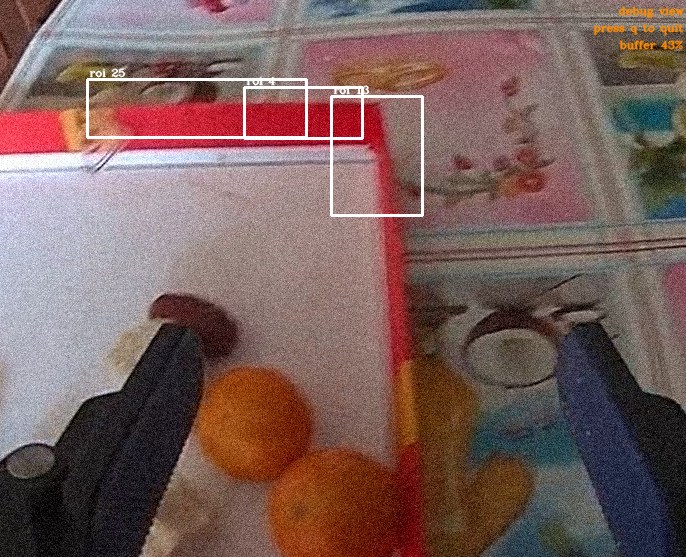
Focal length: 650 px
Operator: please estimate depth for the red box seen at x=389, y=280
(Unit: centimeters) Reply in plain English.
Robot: The depth is 20.7 centimetres.
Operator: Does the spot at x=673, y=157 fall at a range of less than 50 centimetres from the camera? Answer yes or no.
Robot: Yes
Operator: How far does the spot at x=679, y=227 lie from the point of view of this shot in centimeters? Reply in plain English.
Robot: Maybe 22.6 centimetres.
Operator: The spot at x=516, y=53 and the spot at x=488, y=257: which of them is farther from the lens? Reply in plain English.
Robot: The spot at x=516, y=53 is deeper.
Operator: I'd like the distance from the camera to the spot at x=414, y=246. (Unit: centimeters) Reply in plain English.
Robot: Looks like 23.6 centimetres.
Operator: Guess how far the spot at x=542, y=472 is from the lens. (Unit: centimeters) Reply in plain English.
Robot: It's 18.2 centimetres away.
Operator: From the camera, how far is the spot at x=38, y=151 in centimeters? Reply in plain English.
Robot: 25.8 centimetres.
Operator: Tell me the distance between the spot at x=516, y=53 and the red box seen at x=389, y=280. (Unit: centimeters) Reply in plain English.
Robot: That's roughly 15.5 centimetres.
